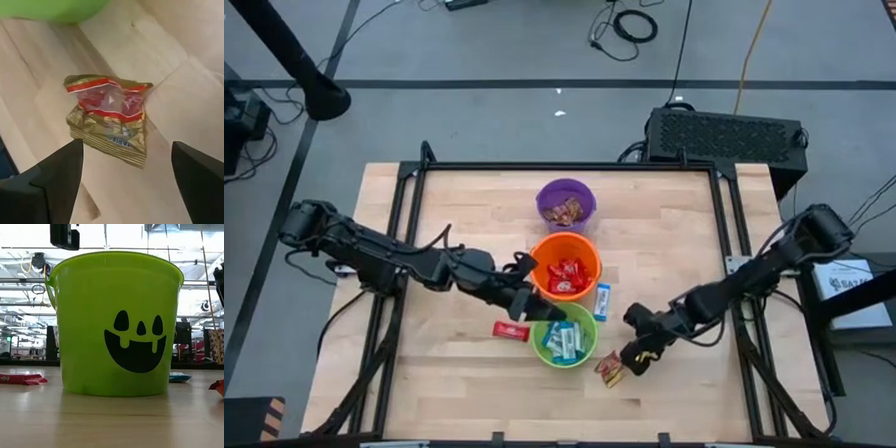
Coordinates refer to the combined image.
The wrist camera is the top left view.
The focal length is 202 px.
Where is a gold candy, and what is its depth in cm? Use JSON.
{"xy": [108, 132], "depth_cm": 15.6}
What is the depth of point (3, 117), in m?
0.247
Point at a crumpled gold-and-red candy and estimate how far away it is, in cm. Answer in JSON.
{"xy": [109, 115], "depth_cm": 15.0}
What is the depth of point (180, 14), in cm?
11.6
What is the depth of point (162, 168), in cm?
13.9
